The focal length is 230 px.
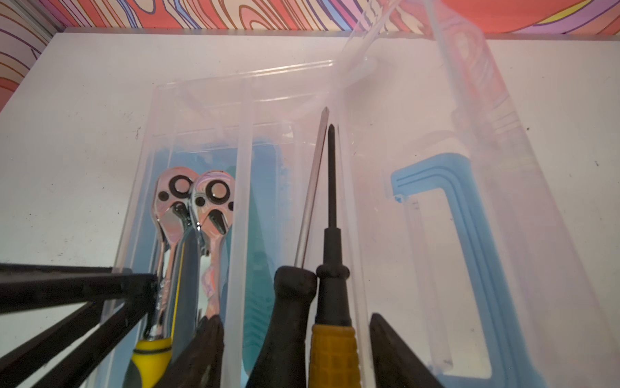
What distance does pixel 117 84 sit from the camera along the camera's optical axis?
383 mm

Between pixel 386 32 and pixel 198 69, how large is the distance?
31.8 cm

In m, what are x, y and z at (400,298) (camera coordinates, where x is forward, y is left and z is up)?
(0.244, -0.091, -0.101)

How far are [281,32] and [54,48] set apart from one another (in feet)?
1.560

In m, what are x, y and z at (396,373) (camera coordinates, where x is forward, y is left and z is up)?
(0.071, -0.026, -0.050)

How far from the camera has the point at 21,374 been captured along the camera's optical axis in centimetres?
8.7

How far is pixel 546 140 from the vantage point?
0.979 ft

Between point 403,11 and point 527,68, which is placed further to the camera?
point 403,11

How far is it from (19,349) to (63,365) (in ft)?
0.110

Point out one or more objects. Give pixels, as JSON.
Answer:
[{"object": "clear tray", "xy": [242, 108]}, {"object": "clear lid", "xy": [509, 133]}]

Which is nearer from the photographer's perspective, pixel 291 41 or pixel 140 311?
pixel 140 311

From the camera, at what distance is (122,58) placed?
40.7cm

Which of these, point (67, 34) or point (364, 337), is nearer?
point (364, 337)

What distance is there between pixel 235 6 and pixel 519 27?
0.454m

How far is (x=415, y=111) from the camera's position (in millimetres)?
324

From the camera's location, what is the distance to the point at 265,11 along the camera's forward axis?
1.320ft

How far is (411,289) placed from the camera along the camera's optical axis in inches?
9.72

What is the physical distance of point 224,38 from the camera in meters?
0.405
